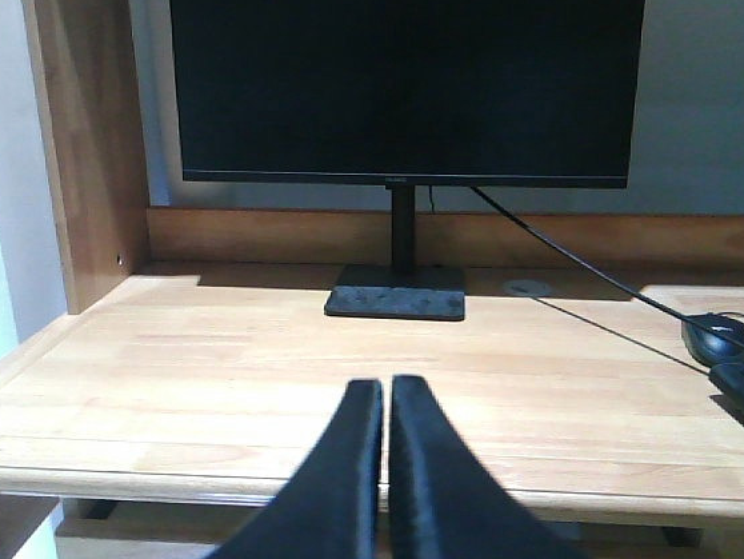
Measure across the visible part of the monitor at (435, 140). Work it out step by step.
Physical size ≈ 51.4 cm
Edges: (180, 140), (630, 140)
Size in pixels = 630 − 180 = 450 px
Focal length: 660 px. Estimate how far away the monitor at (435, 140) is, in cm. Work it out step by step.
Distance from the camera = focal length × physical size / size in pixels = 660 × 51.4 / 450 = 75.4 cm
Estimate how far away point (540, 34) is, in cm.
71.8
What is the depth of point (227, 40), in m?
0.743
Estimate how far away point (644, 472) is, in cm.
51.0
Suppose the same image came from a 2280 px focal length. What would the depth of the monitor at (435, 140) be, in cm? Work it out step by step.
Distance from the camera = focal length × physical size / size in pixels = 2280 × 51.4 / 450 = 260.4 cm
